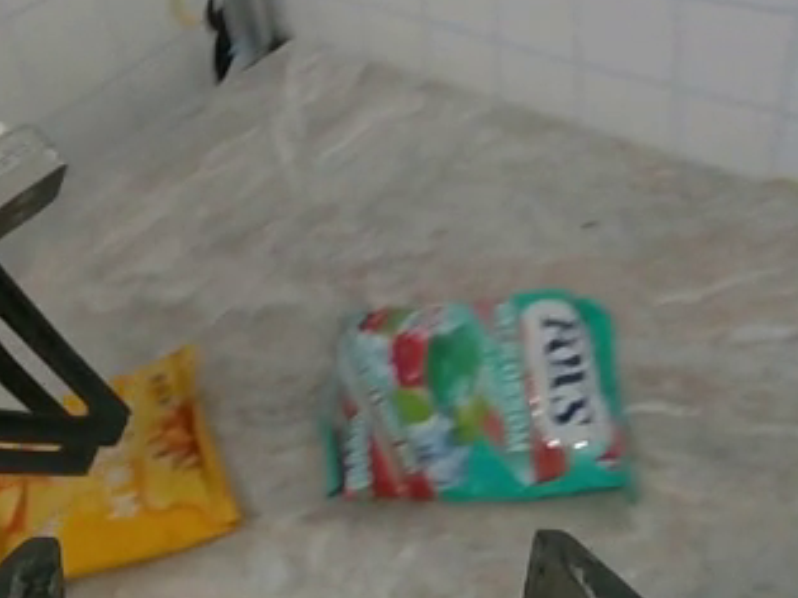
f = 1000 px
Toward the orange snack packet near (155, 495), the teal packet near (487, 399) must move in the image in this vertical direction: down.
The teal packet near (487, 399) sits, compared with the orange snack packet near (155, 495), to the right in the photo.
